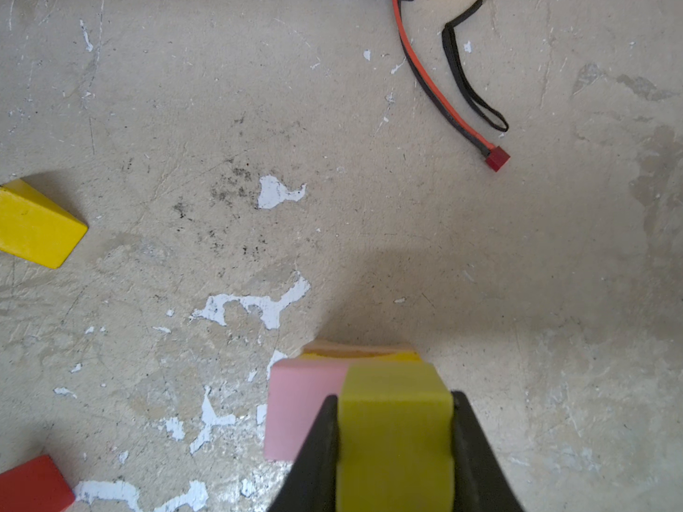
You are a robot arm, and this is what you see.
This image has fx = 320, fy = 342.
### Reading the image line by line, starting at the top like a page of text, which of the yellow block at (19, 222) or the pink block at (303, 380) comes later?
the pink block

### Should a centred tool travel towards or away from the left side of the frame to grab the yellow block at (19, 222)?
towards

### Would shoving the yellow block at (19, 222) rightward bring it closer to the middle of the picture?
yes

